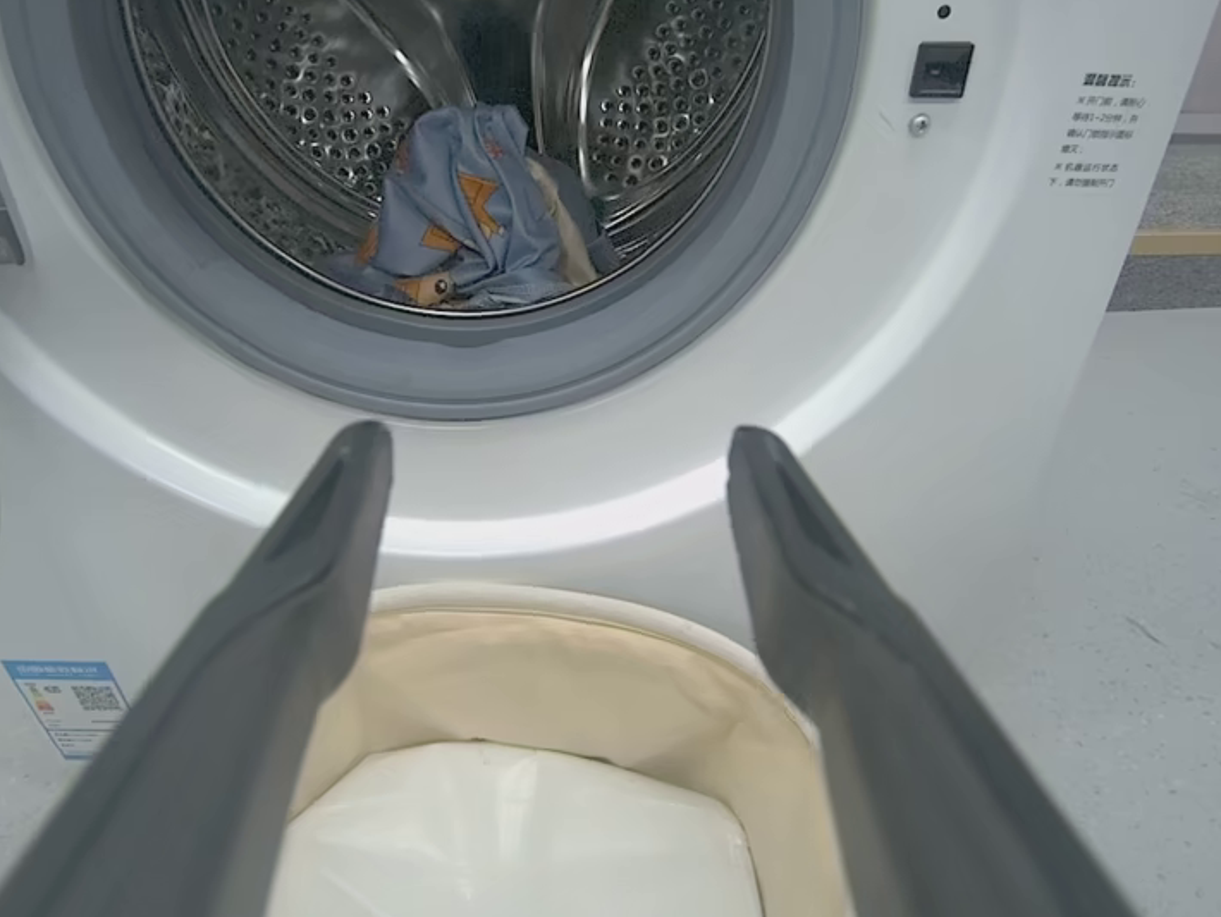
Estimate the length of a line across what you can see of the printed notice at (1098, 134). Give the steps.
Physical span: about 4.5 cm
Endpoints: (1077, 190), (1121, 74)
Span in pixels = sqrt((1121 - 1077)^2 + (190 - 74)^2) = 124 px
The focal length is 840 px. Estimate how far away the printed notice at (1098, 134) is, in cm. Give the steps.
Depth = focal length * physical span / span in pixels = 840 * 4.5 / 124 = 30.5 cm
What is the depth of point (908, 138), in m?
0.34
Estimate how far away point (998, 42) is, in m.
0.31
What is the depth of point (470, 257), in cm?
49.1
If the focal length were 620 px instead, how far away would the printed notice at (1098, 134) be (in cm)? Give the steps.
Depth = focal length * physical span / span in pixels = 620 * 4.5 / 124 = 22.5 cm
